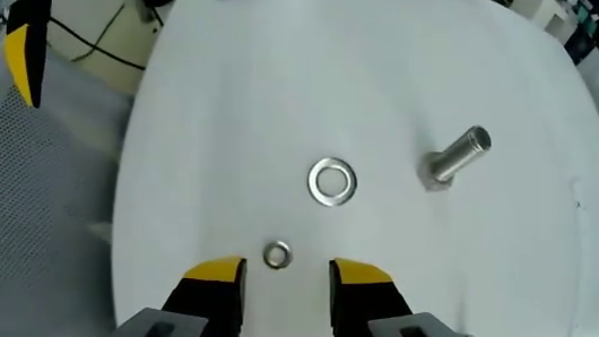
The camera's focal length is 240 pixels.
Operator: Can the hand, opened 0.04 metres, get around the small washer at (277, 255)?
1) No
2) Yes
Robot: 2)
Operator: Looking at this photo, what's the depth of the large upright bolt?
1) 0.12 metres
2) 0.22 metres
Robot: 1)
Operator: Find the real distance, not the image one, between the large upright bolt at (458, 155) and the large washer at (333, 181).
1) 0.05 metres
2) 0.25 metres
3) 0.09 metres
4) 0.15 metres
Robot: 3)
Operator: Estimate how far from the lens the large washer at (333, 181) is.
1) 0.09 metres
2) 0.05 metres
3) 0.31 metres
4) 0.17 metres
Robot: 4)
